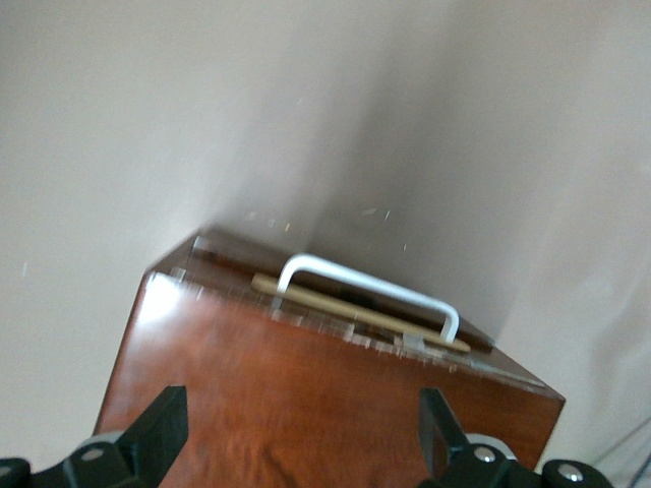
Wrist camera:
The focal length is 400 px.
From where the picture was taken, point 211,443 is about 278 millimetres away.
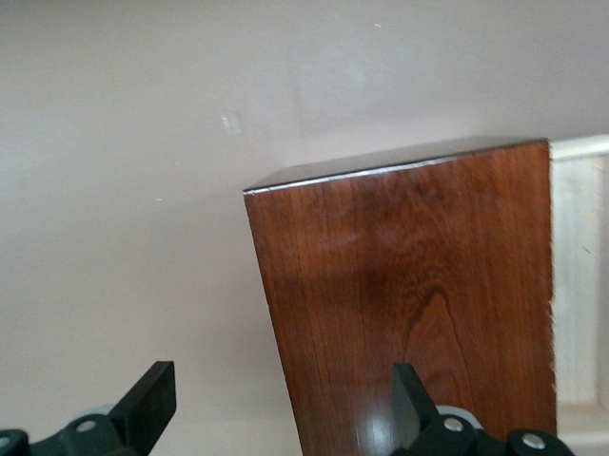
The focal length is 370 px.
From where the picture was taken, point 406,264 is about 328 millimetres away.
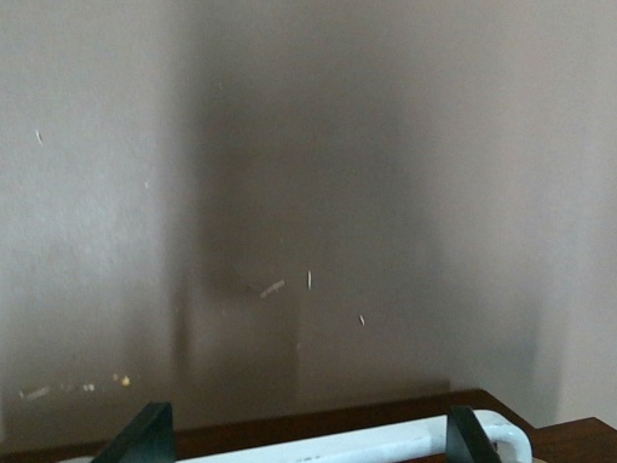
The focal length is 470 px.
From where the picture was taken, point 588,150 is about 345 millimetres away.
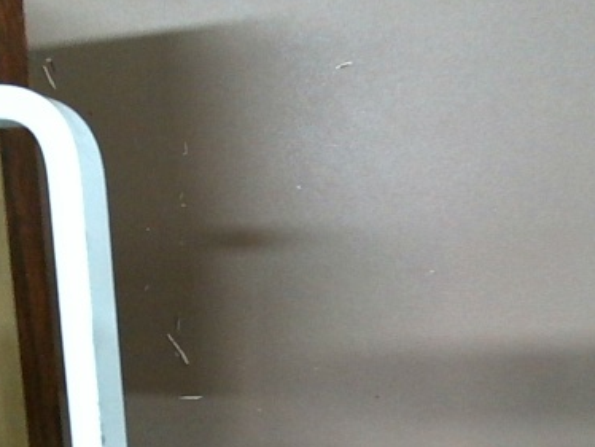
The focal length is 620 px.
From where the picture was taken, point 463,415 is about 265 millimetres away.
